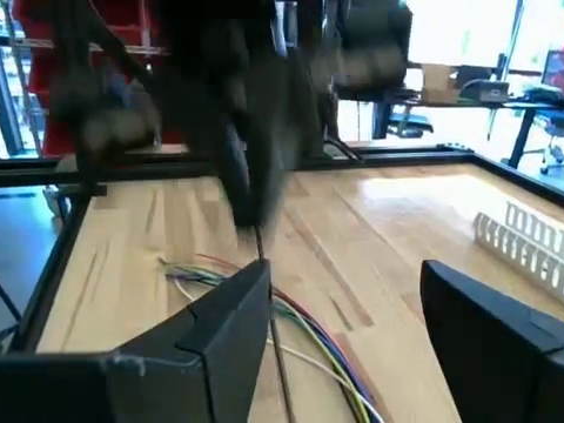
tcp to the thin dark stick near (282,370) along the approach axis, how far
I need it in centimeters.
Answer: About 13.7 centimeters.
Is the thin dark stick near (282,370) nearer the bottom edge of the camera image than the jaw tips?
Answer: Yes.
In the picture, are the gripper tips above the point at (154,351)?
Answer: Yes.
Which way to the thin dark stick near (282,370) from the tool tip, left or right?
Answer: Left.
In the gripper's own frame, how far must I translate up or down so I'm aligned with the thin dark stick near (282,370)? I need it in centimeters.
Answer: Down: 16.3 centimeters.
